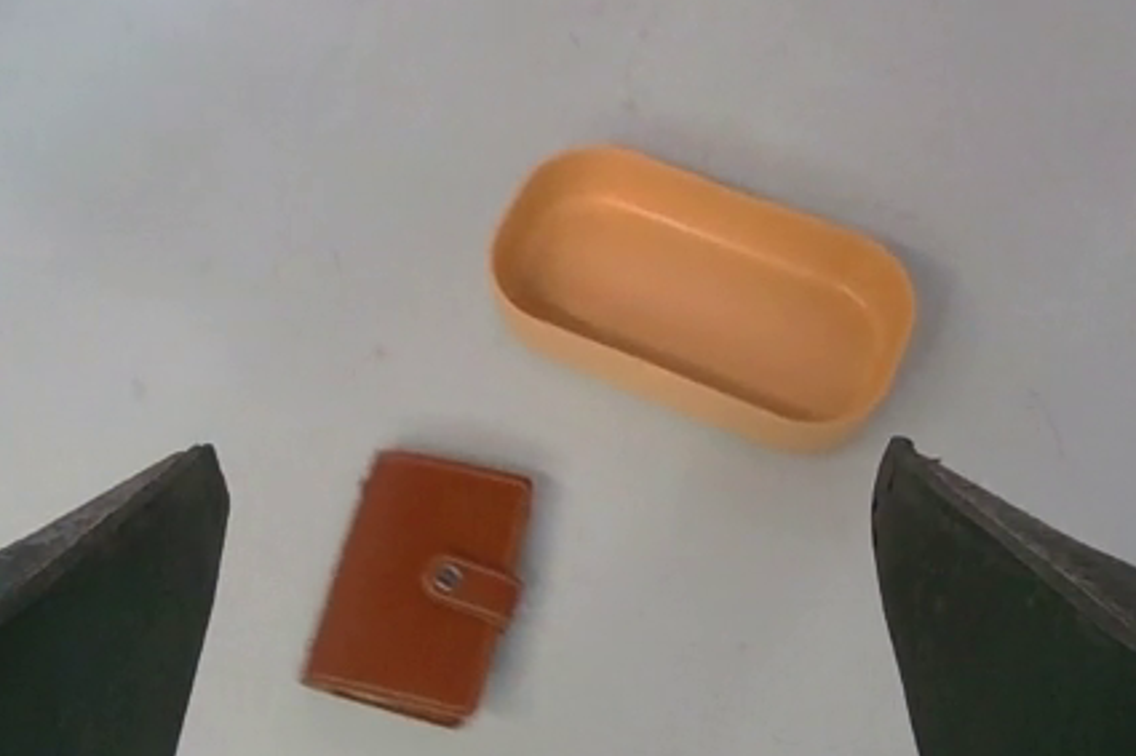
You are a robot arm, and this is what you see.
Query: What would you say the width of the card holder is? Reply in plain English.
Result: About 7.6 cm.
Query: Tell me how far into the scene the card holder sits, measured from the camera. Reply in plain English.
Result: About 47.4 cm from the camera.
